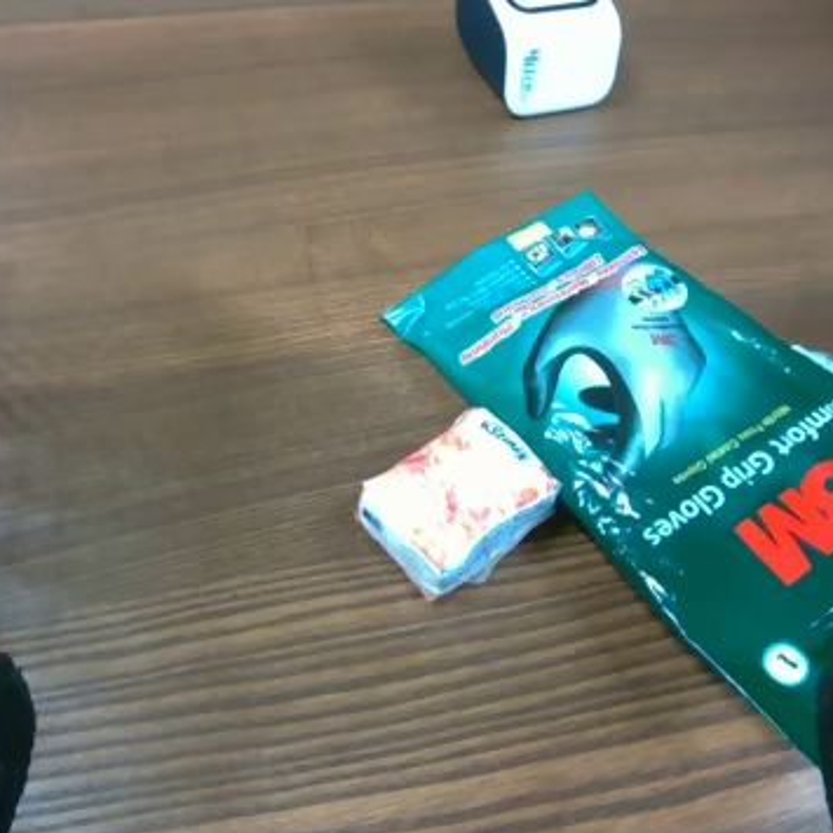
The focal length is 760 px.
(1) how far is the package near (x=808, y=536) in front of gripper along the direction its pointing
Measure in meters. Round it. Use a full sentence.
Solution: The forward distance from the fingertips along the gripper's pointing direction to the package near (x=808, y=536) is 0.20 m.
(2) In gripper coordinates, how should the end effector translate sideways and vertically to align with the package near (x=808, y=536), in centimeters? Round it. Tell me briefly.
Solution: Go 16 cm right and 11 cm down.
